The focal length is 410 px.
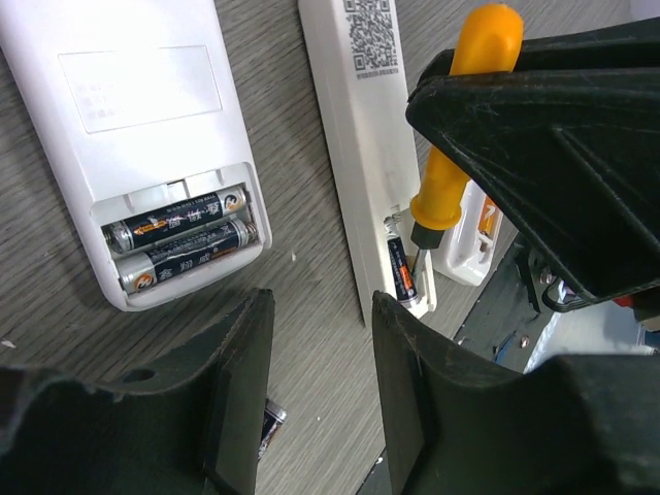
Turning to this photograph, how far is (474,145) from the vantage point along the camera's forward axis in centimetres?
11.1

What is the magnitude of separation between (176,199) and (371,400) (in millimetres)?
148

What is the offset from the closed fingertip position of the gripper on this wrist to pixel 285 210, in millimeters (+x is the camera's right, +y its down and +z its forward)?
(-15, -34, 11)

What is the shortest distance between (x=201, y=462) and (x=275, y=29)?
0.142m

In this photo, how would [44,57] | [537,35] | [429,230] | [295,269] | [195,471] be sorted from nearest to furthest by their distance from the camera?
[195,471]
[44,57]
[429,230]
[295,269]
[537,35]

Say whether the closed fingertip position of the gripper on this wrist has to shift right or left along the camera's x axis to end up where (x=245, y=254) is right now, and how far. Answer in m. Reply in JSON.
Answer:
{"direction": "left", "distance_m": 0.025}

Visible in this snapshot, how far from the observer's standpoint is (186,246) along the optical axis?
0.397ft

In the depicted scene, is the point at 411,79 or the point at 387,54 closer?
the point at 387,54

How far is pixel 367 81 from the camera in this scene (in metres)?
0.156

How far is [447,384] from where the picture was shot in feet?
0.193

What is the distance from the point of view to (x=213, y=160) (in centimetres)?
12.0

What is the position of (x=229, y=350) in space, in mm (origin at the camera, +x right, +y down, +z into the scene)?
(-22, 22, 88)

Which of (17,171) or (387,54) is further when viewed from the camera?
(387,54)

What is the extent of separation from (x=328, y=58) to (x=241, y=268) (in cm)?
8.4

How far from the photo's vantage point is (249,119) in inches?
5.72

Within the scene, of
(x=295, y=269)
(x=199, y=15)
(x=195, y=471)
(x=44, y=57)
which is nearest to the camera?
(x=195, y=471)

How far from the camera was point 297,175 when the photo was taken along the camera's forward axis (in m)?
0.162

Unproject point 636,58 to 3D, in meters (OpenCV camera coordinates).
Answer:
(0.079, -0.049, 0.103)

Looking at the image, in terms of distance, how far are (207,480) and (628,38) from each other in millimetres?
140

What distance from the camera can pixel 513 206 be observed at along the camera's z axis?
11.7cm

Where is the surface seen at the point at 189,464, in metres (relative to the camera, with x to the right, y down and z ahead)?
(-0.023, 0.034, 0.064)

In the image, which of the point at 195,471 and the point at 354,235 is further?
the point at 354,235

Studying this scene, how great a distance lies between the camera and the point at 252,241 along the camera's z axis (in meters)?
0.139

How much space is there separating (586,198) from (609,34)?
0.043 meters

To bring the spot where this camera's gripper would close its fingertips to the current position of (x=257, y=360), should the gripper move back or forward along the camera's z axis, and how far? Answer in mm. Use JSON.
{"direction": "back", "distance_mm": 38}

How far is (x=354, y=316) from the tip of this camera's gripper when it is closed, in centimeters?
4.9

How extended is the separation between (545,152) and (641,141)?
0.066 ft
